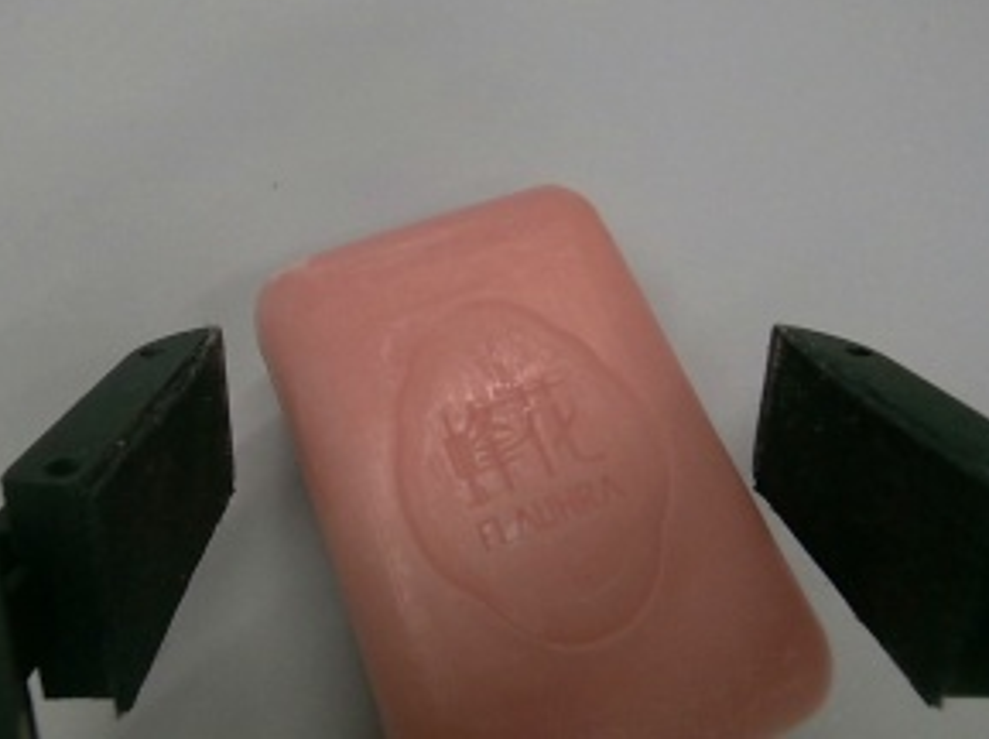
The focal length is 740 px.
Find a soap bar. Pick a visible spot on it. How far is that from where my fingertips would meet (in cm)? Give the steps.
Where the fingertips would meet: pixel (485, 371), depth: about 11.2 cm
Soap bar: pixel (576, 603), depth: about 8.4 cm
Ahead = object depth - fingertip depth = 8.4 - 11.2 = -2.8 cm
Right of the fingertips: about 0.8 cm
Down from the fingertips: about 2.5 cm
Total distance = sqrt(ahead^2 + right^2 + down^2) = sqrt((-2.8)^2 + 0.8^2 + 2.5^2) = 3.8 cm
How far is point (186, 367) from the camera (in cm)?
8.4
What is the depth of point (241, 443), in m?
0.119
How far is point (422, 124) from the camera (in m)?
0.145
